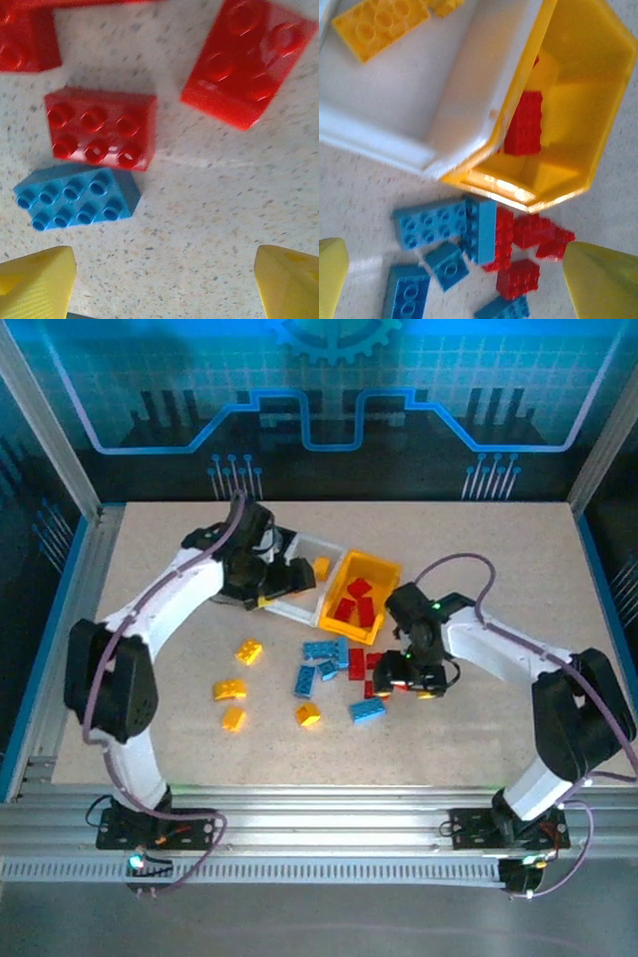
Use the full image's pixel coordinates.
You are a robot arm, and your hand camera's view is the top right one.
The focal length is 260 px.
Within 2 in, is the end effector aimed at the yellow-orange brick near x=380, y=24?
no
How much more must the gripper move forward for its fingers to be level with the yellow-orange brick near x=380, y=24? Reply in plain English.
The remaining forward travel before the fingers are even with the yellow-orange brick near x=380, y=24 is 133 mm.
